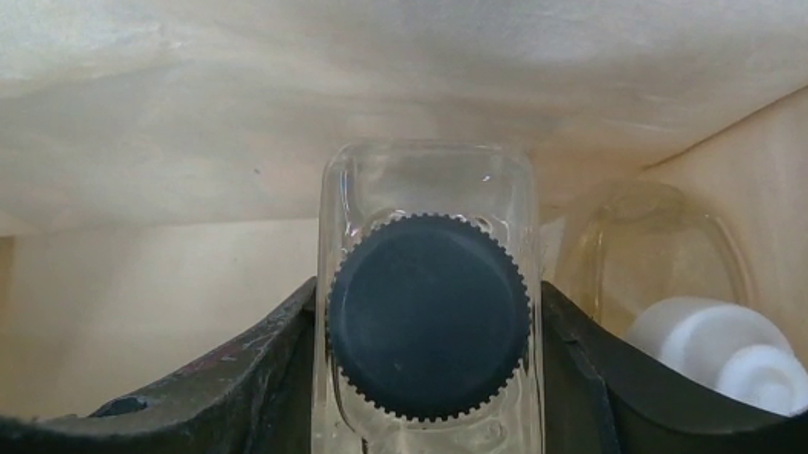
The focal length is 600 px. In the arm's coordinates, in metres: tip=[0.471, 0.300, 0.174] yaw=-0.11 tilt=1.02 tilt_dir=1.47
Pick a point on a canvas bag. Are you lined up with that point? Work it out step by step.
Canvas bag: at (420, 34)
Spot straight below the gripper: (435, 289)
Error right in the image: about -0.003 m
Error up in the image: about 0.049 m
Image right, in the arm's axes = (cos(yaw), sin(yaw)) = (cos(-0.11), sin(-0.11)) = (0.994, -0.110)
Image up, in the arm's axes = (-sin(yaw), cos(yaw)) = (0.110, 0.994)
Move = error right * image right + error up * image up = -0.003 * (0.994, -0.110) + 0.049 * (0.110, 0.994) = (0.002, 0.049) m
New position = tip + move = (0.471, 0.300) + (0.002, 0.049) = (0.473, 0.349) m
Distance to move = sqrt(0.002^2 + 0.049^2) = 0.049 m
Lined up (within 0.02 m)? 0.049 >= 0.02, so no
